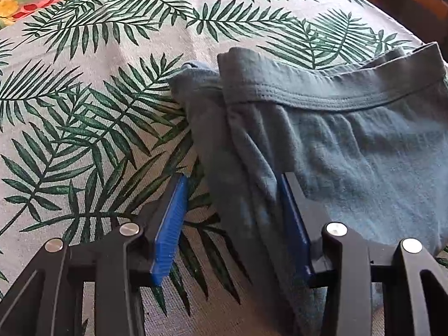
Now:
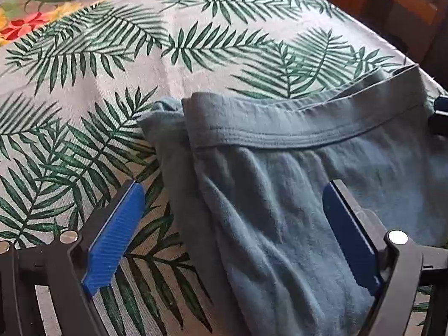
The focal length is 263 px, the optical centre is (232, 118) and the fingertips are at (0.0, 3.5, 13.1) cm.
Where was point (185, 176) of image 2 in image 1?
[217, 131]
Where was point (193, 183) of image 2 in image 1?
[227, 138]
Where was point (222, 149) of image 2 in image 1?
[258, 105]
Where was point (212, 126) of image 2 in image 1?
[250, 82]
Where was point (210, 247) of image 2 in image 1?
[244, 206]
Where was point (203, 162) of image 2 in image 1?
[239, 116]
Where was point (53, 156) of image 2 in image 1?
[72, 118]
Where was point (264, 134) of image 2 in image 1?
[298, 94]
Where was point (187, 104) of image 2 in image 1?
[223, 59]
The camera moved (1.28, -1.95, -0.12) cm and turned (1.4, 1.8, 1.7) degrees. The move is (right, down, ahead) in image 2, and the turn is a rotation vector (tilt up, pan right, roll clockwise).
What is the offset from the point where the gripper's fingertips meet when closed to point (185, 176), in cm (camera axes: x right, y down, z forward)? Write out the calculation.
Match in image 1: (217, 131)
Lens distortion: small
Corrected for the turn = (217, 131) rotated by (-1.4, -1.8, -1.7) degrees = (209, 138)
Shift in y = 138 - 176 = -38 px
Pixels from centre = 138 - 118 = 20 px
Depth = (focal length · move down - pixels from centre · move ahead) / shift = (263 · (-1.95) - 20 · (-0.12)) / (-38) = (-512.85 - (-2.4)) / (-38) = -510.45 / (-38) = 13.4 cm
Right of the camera = (x - centre x) · depth / focal length = (185 - 232) · 13.4 / 263 = -2.4 cm
Down from the camera = (y - centre y) · depth / focal length = (176 - 118) · 13.4 / 263 = 3.0 cm
Offset = (right, down, depth) - fingertips = (-2.4, 3.0, 13.4) - (0.0, 3.5, 13.1) = (-2.4, -0.5, 0.3) cm
Between the fingers? maybe
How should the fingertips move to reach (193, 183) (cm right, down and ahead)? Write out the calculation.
Match in image 1: (227, 138)
Lens distortion: small
Corrected for the turn = (227, 138) rotated by (-1.4, -1.8, -1.7) degrees = (219, 145)
Shift in y = 145 - 183 = -38 px
Pixels from centre = 145 - 118 = 27 px
Depth = (focal length · move down - pixels from centre · move ahead) / shift = (263 · (-1.95) - 27 · (-0.12)) / (-38) = (-512.85 - (-3.24)) / (-38) = -509.61 / (-38) = 13.4 cm
Right of the camera = (x - centre x) · depth / focal length = (193 - 232) · 13.4 / 263 = -2.0 cm
Down from the camera = (y - centre y) · depth / focal length = (183 - 118) · 13.4 / 263 = 3.3 cm
Offset = (right, down, depth) - fingertips = (-2.0, 3.3, 13.4) - (0.0, 3.5, 13.1) = (-2.0, -0.2, 0.3) cm
Between the fingers? maybe
